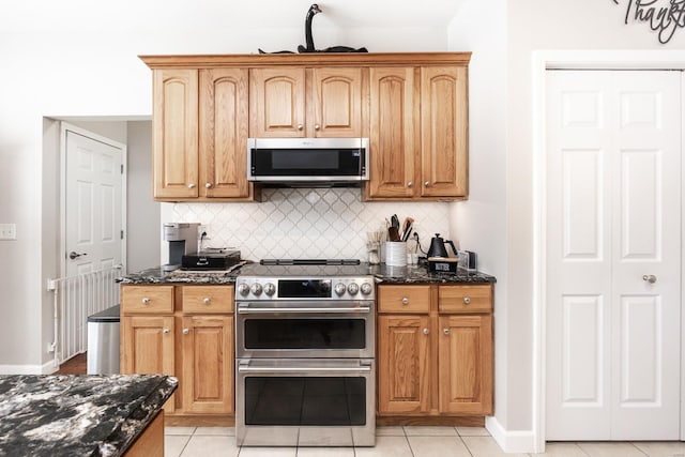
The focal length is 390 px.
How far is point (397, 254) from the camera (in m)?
2.852
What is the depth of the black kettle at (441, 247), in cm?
277.1
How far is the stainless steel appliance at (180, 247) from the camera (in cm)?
284.8
